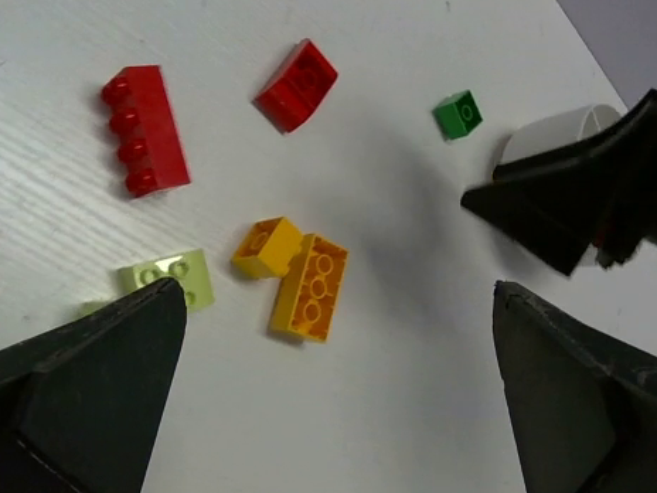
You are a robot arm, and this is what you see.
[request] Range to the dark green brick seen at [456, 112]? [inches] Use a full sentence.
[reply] Along the camera's viewing axis, the dark green brick seen at [456, 112] is 18.7 in out.
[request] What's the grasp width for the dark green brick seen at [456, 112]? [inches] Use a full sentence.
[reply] The dark green brick seen at [456, 112] measures 1.5 in across.
